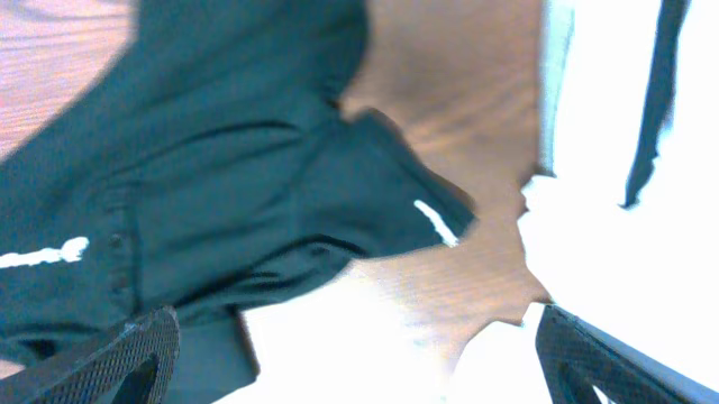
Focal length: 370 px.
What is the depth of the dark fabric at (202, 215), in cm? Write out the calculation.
True size ≈ 29.5 cm
Edge pixels: (125, 52), (247, 308)
Size in the image = √((247 - 125)² + (308 - 52)²) = 284 px
Depth = focal length · true size / size in the image = 370 · 29.5 / 284 = 38.4 cm
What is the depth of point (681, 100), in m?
0.305
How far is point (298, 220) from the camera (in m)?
0.353
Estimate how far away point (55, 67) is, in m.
0.384
